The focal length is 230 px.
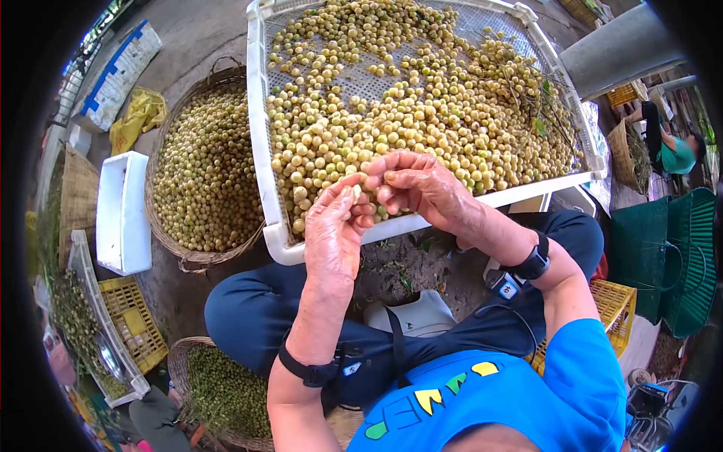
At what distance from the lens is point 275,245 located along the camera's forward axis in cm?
29.7

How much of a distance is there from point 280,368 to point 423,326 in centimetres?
36.4

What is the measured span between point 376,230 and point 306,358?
20.2cm

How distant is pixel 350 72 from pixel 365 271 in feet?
1.79

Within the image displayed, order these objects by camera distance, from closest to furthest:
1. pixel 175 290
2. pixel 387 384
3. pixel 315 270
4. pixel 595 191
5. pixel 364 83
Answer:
pixel 315 270
pixel 387 384
pixel 364 83
pixel 175 290
pixel 595 191

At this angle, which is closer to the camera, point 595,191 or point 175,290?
point 175,290

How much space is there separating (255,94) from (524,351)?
683 mm

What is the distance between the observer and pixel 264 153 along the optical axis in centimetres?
31.1

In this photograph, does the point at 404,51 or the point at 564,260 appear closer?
the point at 564,260

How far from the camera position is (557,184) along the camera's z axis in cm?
40.3

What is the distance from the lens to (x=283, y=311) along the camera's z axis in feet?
0.90

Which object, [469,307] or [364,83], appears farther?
[469,307]

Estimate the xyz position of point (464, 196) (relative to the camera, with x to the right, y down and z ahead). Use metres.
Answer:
(0.088, -0.041, 0.230)

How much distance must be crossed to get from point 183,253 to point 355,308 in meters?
0.55

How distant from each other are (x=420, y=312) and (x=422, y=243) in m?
0.23

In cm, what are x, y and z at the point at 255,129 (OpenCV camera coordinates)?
(-20.0, -17.0, 30.6)

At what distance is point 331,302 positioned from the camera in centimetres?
23.1

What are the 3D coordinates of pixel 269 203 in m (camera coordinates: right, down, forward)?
(-0.164, -0.047, 0.315)

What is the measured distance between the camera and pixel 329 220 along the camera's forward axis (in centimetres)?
23.0

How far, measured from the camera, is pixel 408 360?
1.174 ft

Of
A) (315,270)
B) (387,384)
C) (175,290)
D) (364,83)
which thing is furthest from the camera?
(175,290)

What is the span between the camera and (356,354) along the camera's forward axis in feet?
0.92

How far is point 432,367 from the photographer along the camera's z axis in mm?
316
